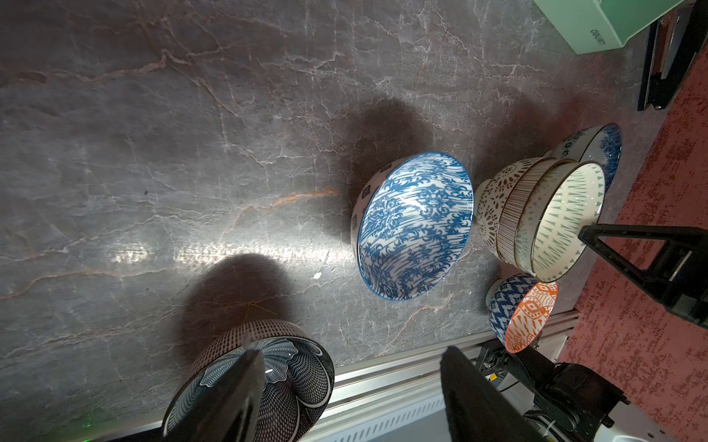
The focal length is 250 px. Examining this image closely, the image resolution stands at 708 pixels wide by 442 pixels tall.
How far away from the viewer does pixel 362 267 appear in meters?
0.18

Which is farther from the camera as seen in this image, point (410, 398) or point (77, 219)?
point (410, 398)

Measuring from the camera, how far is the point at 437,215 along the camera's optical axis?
0.24 m

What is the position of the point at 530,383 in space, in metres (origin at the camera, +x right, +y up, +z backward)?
(0.299, -0.258, -0.414)

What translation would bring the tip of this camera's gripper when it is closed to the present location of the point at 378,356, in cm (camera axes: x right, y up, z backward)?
(3.5, -11.2, -22.0)

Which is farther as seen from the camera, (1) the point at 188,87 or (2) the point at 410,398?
(2) the point at 410,398

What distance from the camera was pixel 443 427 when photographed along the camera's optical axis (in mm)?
466

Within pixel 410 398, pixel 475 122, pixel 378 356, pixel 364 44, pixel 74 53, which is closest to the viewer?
pixel 74 53

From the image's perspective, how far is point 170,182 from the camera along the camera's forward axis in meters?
0.16

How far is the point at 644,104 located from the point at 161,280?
0.72 m

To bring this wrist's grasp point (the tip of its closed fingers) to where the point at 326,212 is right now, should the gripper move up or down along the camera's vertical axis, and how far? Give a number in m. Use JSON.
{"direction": "up", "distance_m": 0.056}

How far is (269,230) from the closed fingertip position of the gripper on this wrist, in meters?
0.13

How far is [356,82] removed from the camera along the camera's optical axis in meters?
0.20

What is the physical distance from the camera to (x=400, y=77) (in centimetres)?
21.1

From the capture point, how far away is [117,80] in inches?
5.31

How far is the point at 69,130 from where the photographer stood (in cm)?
13.2

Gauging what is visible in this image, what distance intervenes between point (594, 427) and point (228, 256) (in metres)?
0.51

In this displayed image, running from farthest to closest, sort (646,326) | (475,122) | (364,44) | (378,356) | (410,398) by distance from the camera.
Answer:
1. (646,326)
2. (410,398)
3. (378,356)
4. (475,122)
5. (364,44)

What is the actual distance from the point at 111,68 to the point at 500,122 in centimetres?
33.9

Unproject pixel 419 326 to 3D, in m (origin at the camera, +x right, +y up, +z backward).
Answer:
(0.092, -0.135, -0.335)

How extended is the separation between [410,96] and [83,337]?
0.29 m

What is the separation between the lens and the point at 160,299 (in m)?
0.18

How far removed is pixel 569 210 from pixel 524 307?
0.20m

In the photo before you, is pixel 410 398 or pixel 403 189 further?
pixel 410 398

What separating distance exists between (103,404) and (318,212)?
0.672 ft

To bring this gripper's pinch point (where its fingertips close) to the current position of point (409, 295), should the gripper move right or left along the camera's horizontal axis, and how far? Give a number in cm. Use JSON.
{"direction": "right", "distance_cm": 5.1}

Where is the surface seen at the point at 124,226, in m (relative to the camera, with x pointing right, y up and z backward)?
(-0.142, -0.004, -0.156)
